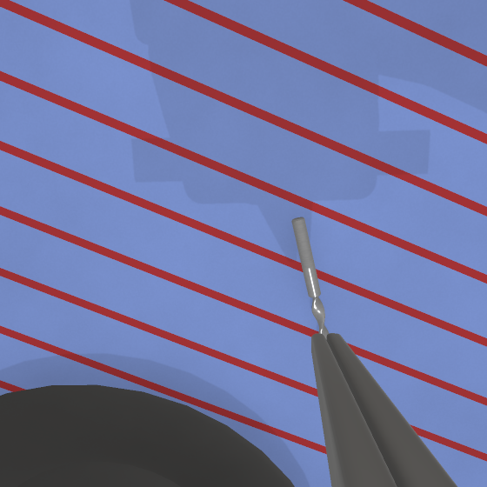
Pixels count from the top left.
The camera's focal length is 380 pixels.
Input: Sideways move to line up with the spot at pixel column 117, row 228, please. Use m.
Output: left 0.077
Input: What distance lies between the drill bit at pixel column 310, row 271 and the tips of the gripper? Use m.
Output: 0.042
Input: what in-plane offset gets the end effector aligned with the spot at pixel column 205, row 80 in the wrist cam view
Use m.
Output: left 0.040, up 0.082
